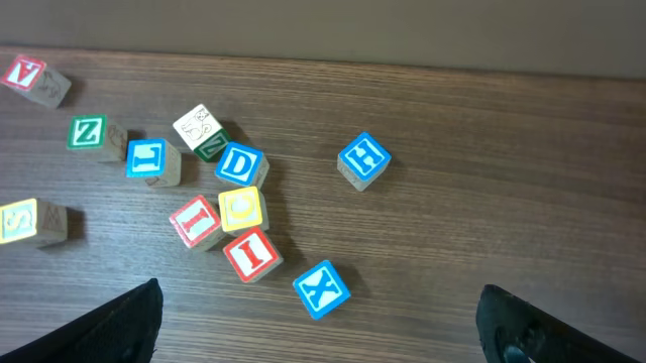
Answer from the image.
[INFO] the cream picture cube @ [34, 218] from gripper fingertips: 25.8 cm
[INFO] the airplane cube @ [32, 79] left-right offset from the jaws: Left by 24.8 cm
[INFO] the blue-lettered cube @ [243, 165] left/right of gripper: Left
[INFO] the airplane cube @ [32, 79] forward distance from tips along the gripper's pointing direction: 21.5 cm
[INFO] Wrist camera up/down from the gripper axis toward the airplane cube @ [32, 79]: Up
[INFO] distance, fingertips to the blue-faced cube @ [321, 290]: 13.4 cm
[INFO] forward gap from the jaw tips along the gripper's pointing direction to the blue-lettered cube @ [243, 165]: 16.0 cm
